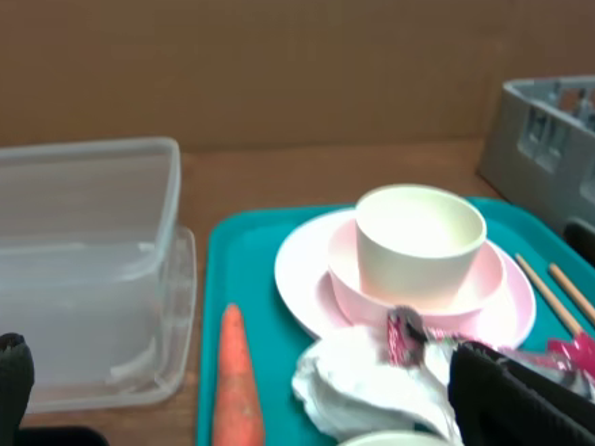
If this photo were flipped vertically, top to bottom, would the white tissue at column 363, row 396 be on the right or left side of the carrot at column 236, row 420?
Right.

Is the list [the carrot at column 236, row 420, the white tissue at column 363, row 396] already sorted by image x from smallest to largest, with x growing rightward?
Yes.

